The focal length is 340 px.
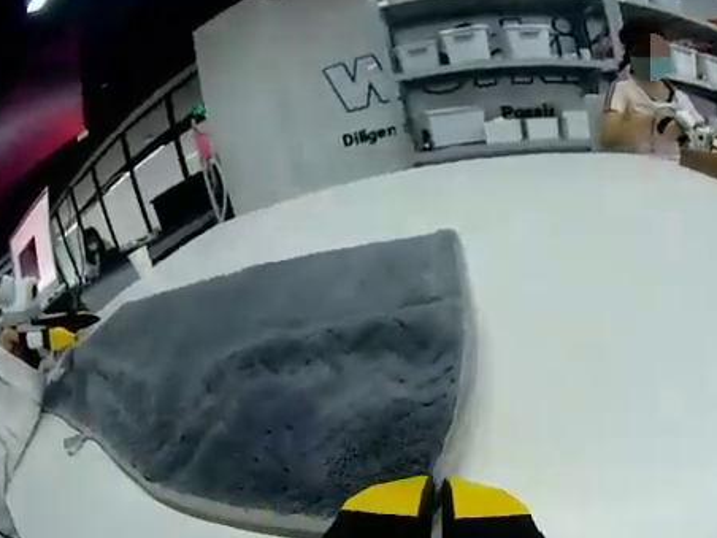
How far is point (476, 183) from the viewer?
618 millimetres

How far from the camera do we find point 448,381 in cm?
15.2

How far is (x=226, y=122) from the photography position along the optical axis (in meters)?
2.713

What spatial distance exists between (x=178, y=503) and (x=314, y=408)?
0.100m

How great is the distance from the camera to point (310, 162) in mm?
2826

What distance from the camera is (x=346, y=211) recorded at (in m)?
0.654

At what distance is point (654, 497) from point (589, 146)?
240.4 centimetres

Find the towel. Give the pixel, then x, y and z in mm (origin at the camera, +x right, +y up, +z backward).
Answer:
[273, 383], at (-55, -69, -198)

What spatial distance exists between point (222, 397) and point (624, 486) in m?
0.228

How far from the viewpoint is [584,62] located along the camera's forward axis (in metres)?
1.493

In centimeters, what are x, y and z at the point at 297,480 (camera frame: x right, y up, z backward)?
(-3.1, -9.1, -12.6)

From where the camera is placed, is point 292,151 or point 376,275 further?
point 292,151

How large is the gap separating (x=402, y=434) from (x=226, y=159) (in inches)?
125.17

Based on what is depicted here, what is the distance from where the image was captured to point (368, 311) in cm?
24.1

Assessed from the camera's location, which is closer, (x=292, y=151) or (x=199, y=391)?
(x=199, y=391)

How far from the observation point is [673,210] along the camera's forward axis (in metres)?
0.298

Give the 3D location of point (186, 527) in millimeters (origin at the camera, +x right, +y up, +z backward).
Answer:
(-98, -122, -118)

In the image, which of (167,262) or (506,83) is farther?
(506,83)
